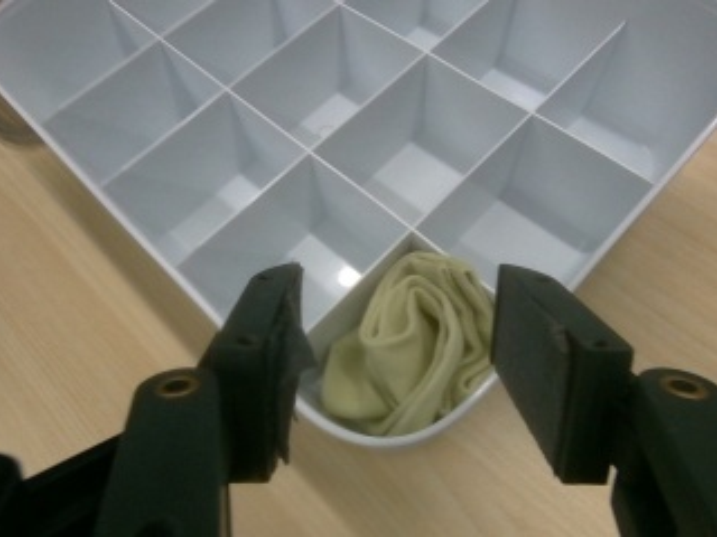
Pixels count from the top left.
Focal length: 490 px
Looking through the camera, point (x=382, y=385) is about 0.18 metres away.
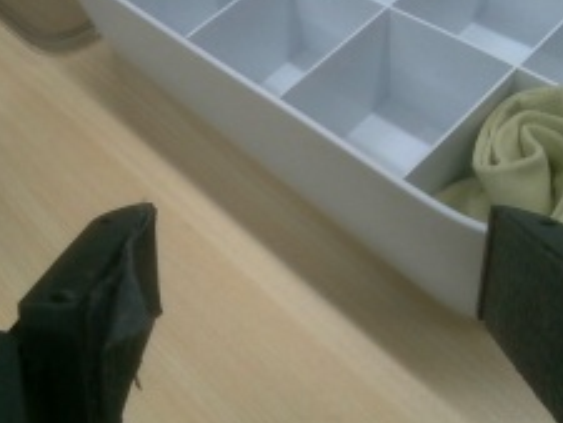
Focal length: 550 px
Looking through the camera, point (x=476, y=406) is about 0.20 metres away.
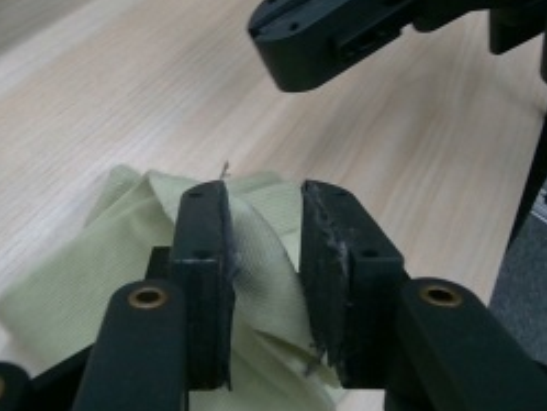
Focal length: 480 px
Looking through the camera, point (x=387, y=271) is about 0.08 metres away.
